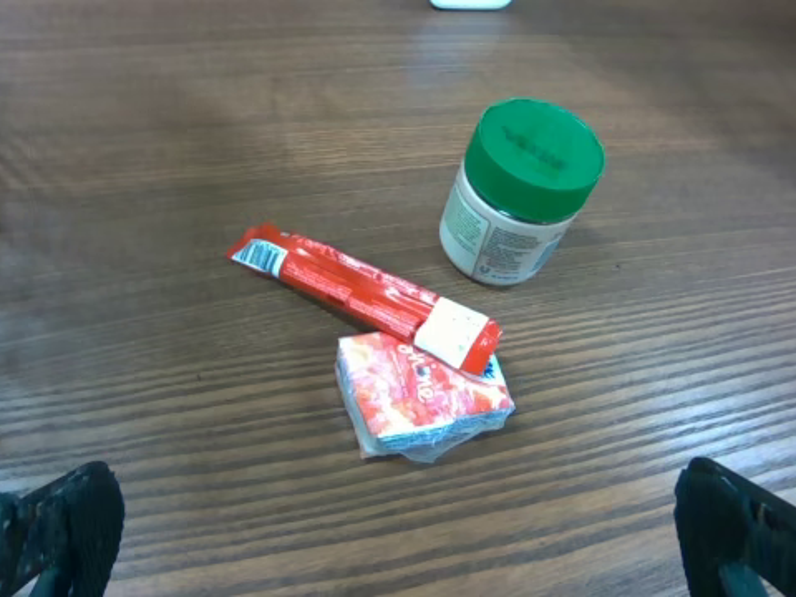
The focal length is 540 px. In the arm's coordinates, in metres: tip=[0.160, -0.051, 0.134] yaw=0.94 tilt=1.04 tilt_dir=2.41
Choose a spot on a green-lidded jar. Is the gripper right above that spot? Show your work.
Green-lidded jar: at (534, 163)
Where the gripper would land: (337, 579)
Gap right in the image ~ 0.076 m
Gap up in the image ~ 0.169 m
Image right, in the arm's axes = (cos(yaw), sin(yaw)) = (cos(0.94), sin(0.94)) = (0.590, 0.808)
Image up, in the arm's axes = (-sin(yaw), cos(yaw)) = (-0.808, 0.590)
Move = gap right * image right + gap up * image up = 0.076 * (0.590, 0.808) + 0.169 * (-0.808, 0.590) = (-0.092, 0.161) m
Goal = tip + move = (0.160, -0.051) + (-0.092, 0.161) = (0.068, 0.110) m
Length of the move = sqrt((-0.092)**2 + 0.161**2) = 0.185 m
Lined up (within 0.02 m)? 0.185 >= 0.02, so no
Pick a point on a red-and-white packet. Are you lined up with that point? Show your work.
Red-and-white packet: at (427, 320)
Where the gripper would land: (337, 579)
Gap right in the image ~ 0.032 m
Gap up in the image ~ 0.105 m
Image right, in the arm's axes = (cos(yaw), sin(yaw)) = (cos(0.94), sin(0.94)) = (0.590, 0.808)
Image up, in the arm's axes = (-sin(yaw), cos(yaw)) = (-0.808, 0.590)
Move = gap right * image right + gap up * image up = 0.032 * (0.590, 0.808) + 0.105 * (-0.808, 0.590) = (-0.066, 0.088) m
Goal = tip + move = (0.160, -0.051) + (-0.066, 0.088) = (0.094, 0.037) m
Length of the move = sqrt((-0.066)**2 + 0.088**2) = 0.110 m
Lined up (within 0.02 m)? 0.110 >= 0.02, so no
